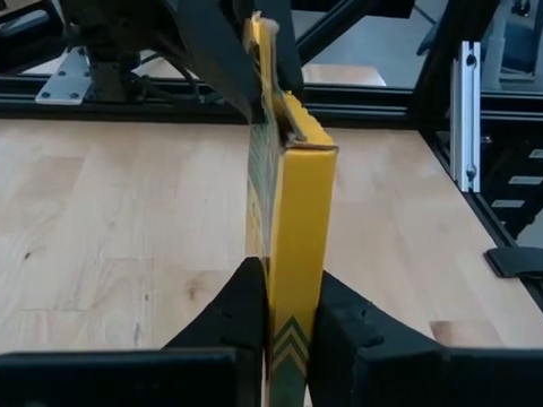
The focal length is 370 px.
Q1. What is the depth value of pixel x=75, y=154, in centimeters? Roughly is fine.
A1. about 35 centimeters

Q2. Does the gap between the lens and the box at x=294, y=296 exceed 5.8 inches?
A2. no

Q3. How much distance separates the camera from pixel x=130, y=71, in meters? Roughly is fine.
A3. about 0.39 meters

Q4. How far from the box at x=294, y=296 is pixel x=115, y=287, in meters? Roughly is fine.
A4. about 0.21 meters

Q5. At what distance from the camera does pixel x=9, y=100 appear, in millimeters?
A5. about 379 millimeters

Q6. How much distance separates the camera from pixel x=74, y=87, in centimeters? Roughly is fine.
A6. about 40 centimeters

